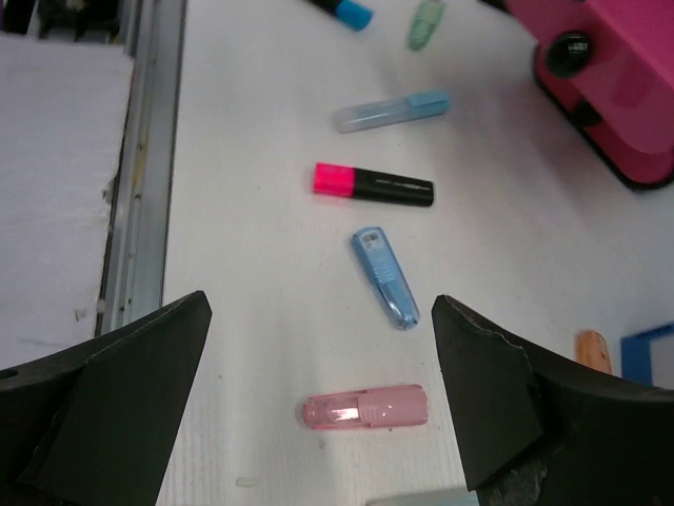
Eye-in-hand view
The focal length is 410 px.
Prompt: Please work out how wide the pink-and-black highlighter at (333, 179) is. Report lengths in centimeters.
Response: Around 2.3 cm, I'd say.

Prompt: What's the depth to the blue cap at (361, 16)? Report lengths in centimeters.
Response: Around 43.6 cm.

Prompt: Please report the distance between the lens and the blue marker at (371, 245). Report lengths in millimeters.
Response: It's about 324 mm away.

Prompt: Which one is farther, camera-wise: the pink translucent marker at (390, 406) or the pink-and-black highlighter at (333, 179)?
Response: That would be the pink-and-black highlighter.

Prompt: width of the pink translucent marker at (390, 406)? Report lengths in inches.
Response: I'd say 0.9 in.

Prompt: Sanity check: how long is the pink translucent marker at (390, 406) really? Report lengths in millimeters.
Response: I make the pink translucent marker at (390, 406) about 85 mm.

